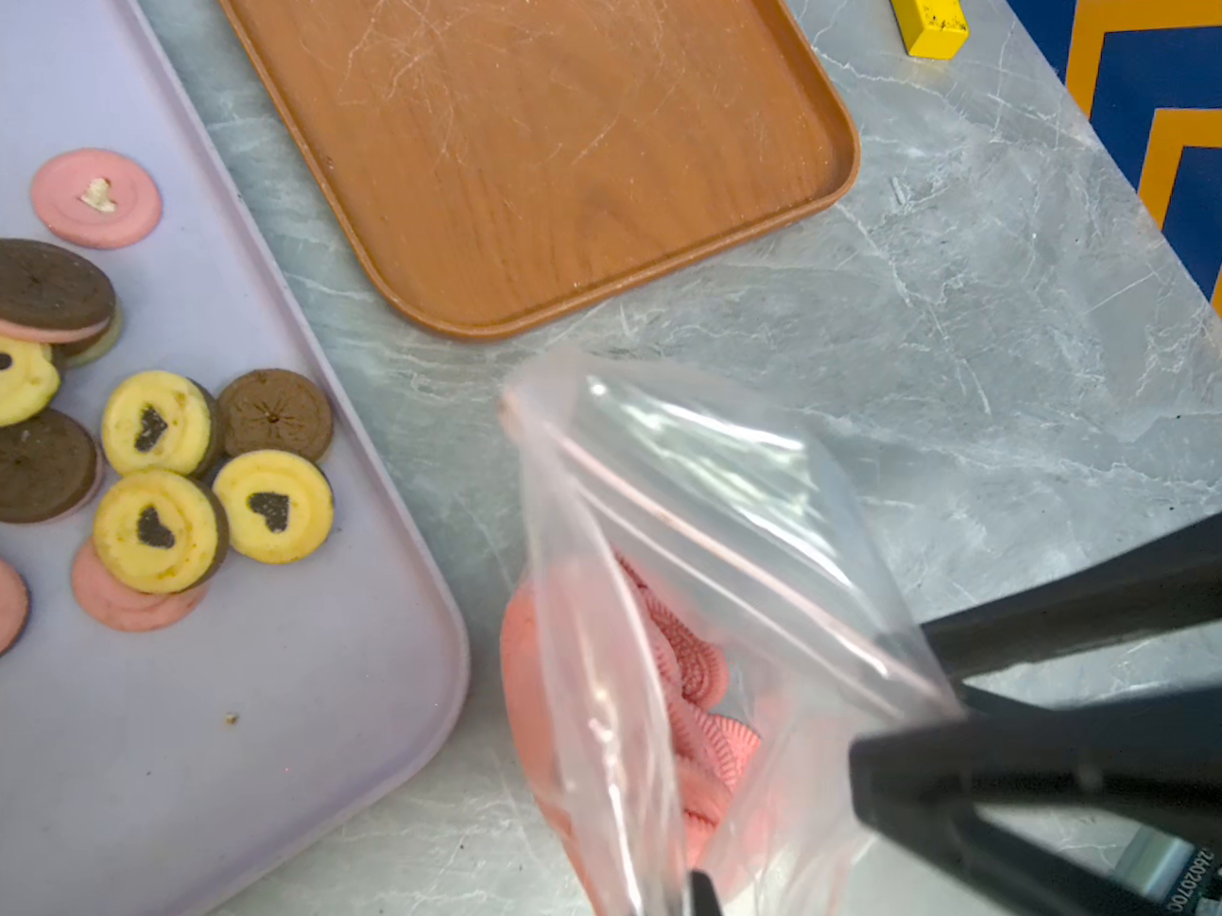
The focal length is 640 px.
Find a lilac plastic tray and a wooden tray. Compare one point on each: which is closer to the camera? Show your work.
Lilac plastic tray: at (34, 808), depth ≈ 16.0 cm
Wooden tray: at (544, 143), depth ≈ 24.7 cm
Comparison: 16.0 < 24.7
Closer: lilac plastic tray
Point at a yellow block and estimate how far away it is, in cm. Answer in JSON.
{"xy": [929, 44], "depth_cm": 32.7}
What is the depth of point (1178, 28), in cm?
36.7
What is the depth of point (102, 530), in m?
0.165
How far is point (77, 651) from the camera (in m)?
0.169
